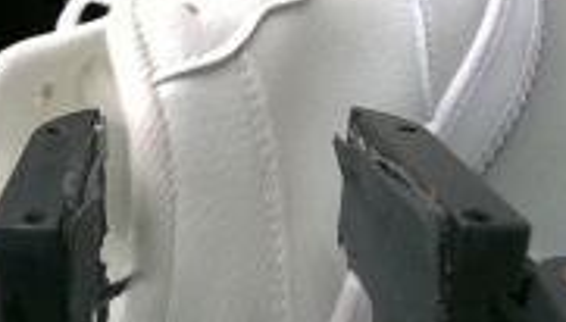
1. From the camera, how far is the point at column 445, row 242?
It's about 7.8 cm away.
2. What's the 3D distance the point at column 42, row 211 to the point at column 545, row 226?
~13.7 cm
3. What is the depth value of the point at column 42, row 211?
Its depth is about 7.4 cm.
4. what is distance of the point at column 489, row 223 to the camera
The point at column 489, row 223 sits about 7.7 cm away.
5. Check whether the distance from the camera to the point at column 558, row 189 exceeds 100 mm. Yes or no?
yes
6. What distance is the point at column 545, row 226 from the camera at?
Roughly 17.8 cm.
